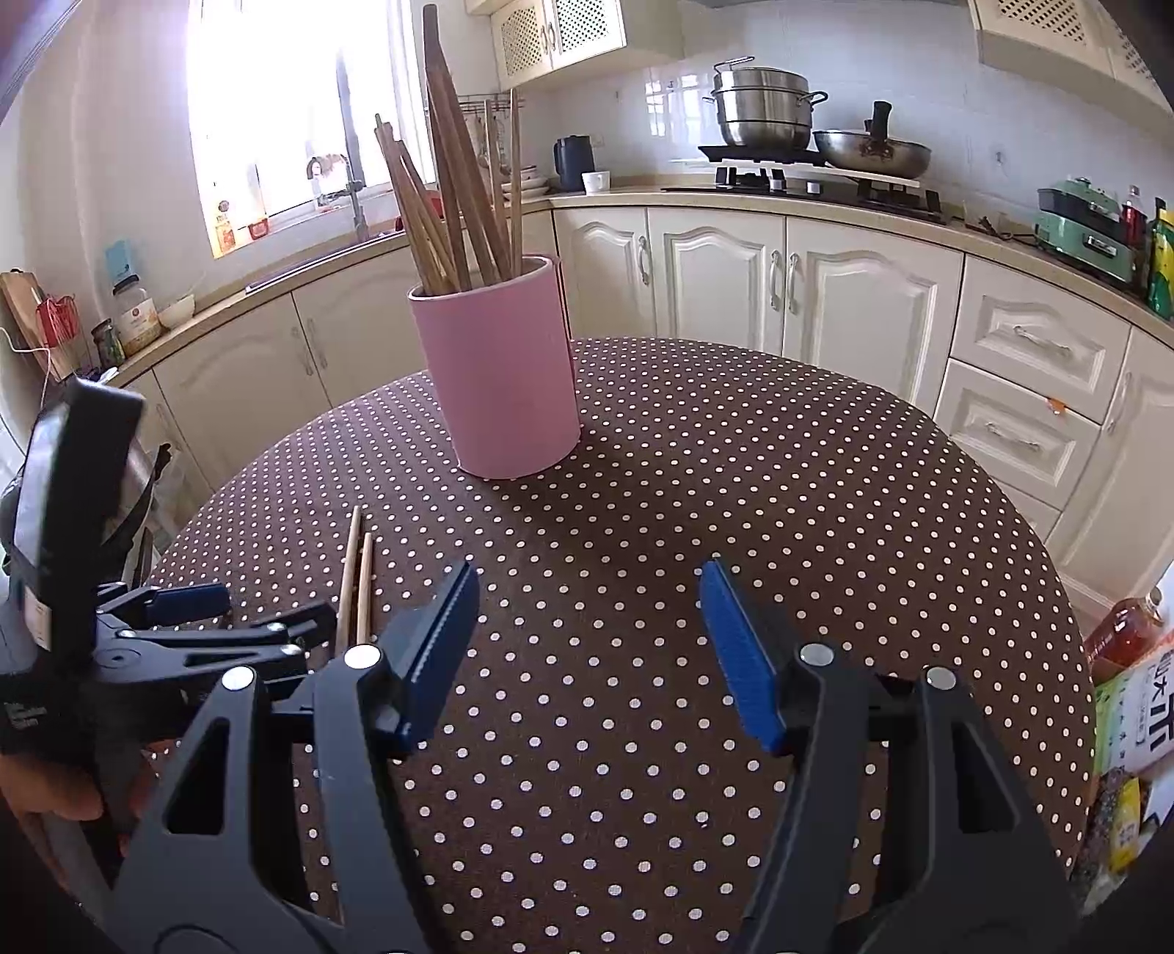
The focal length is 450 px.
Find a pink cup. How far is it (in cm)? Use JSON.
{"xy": [495, 346], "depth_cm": 21.3}
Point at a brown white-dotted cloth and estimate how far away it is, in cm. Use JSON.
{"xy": [588, 800], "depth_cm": 11.3}
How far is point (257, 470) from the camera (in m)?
0.30
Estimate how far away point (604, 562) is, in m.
0.20
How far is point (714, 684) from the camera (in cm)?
14.3
